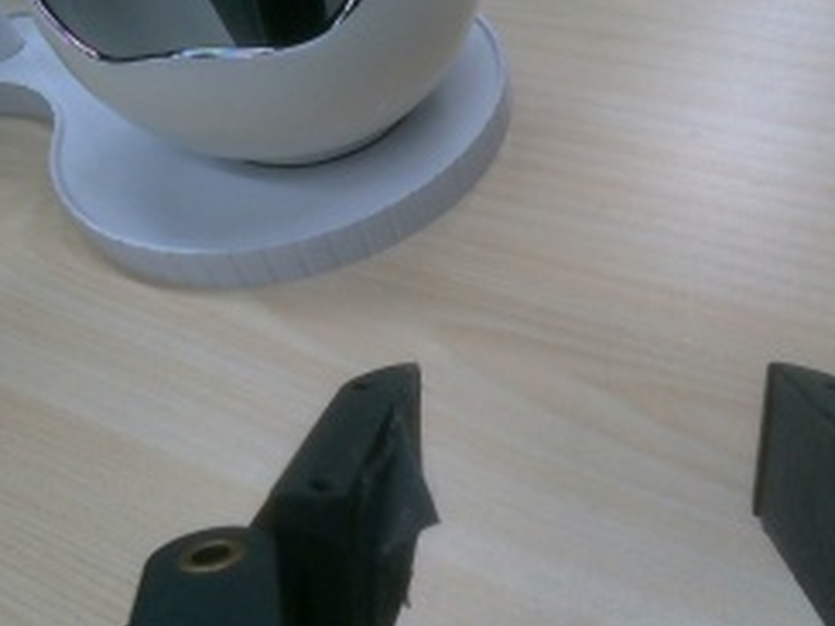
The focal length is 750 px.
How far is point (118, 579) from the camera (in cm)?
18.0
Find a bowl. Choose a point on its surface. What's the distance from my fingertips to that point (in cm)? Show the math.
Where the fingertips would meet: at (581, 412), depth: about 11.2 cm
Bowl: at (265, 56), depth: about 18.7 cm
Ahead = object depth - fingertip depth = 18.7 - 11.2 = 7.5 cm
Right of the fingertips: about -7.4 cm
Down from the fingertips: about -8.6 cm
Straight-line distance = sqrt(ahead^2 + right^2 + down^2) = sqrt(7.5^2 + (-7.4)^2 + (-8.6)^2) = 13.6 cm
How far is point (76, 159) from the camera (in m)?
0.258
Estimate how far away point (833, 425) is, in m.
0.083
